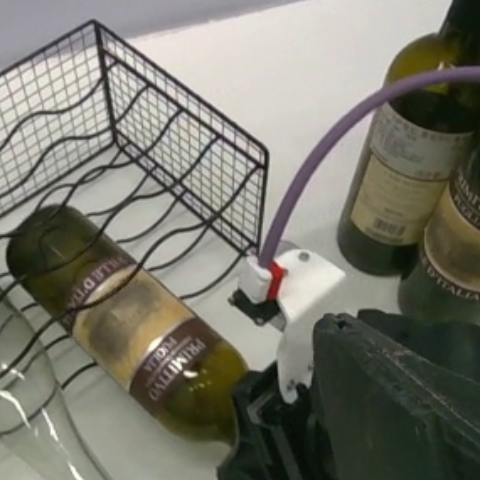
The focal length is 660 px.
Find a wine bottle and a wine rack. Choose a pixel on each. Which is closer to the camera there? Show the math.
Wine bottle: at (159, 349), depth ~ 43.8 cm
Wine rack: at (86, 152), depth ~ 65.4 cm
Depths: 43.8 < 65.4
Closer: wine bottle
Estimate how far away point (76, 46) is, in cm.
73.9
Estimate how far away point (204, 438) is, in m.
0.436
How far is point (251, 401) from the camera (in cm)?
36.3
